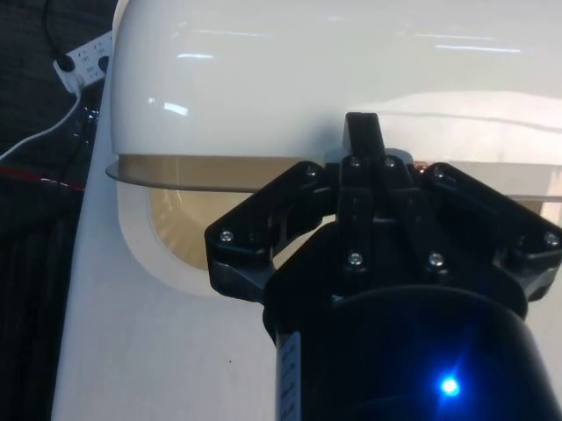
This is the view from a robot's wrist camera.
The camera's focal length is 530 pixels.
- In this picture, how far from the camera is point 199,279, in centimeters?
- 41.7 centimeters
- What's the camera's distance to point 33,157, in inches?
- 52.7 inches
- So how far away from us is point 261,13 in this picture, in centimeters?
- 27.2 centimeters
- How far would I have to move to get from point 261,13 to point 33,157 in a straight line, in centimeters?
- 122.9 centimeters
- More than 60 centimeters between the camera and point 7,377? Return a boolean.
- true
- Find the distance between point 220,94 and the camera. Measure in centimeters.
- 27.3 centimeters
